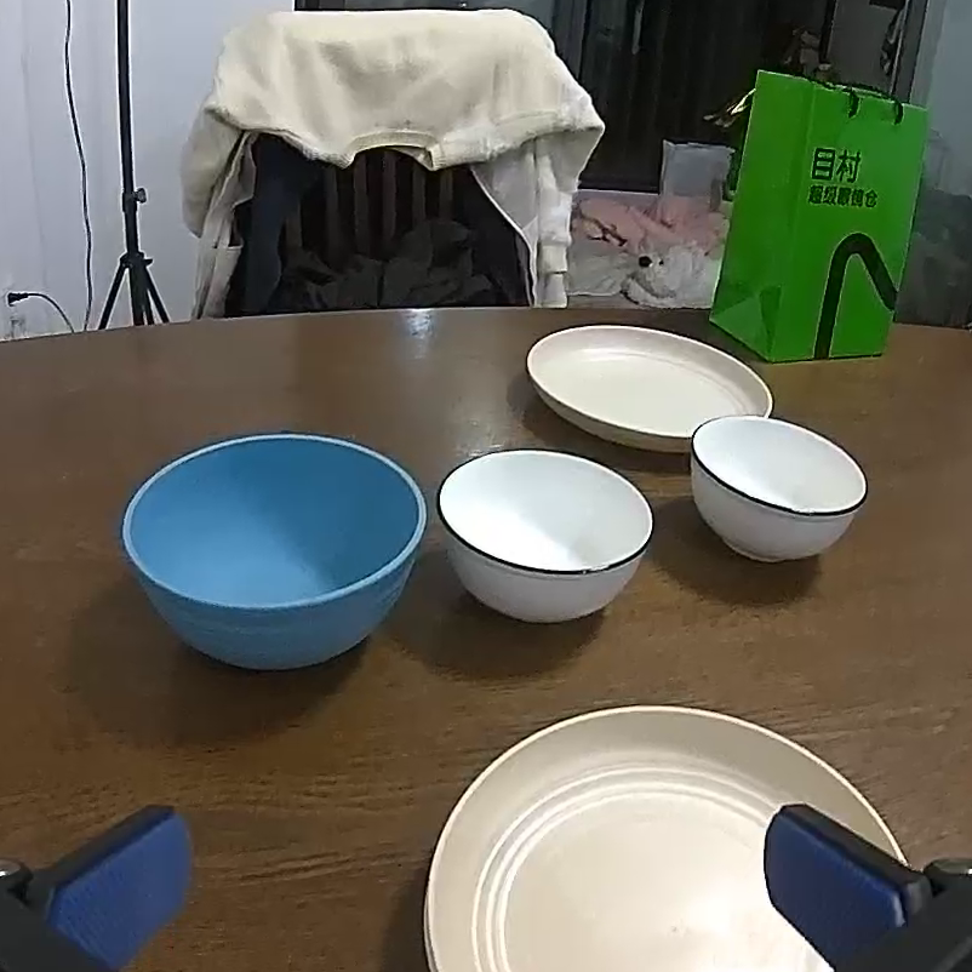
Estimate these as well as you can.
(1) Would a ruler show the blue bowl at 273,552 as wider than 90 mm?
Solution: yes
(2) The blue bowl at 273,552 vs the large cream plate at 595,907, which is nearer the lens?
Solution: the large cream plate
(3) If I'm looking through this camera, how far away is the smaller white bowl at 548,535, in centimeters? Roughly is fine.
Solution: 53 cm
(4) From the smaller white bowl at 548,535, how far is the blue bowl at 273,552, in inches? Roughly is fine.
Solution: 6 in
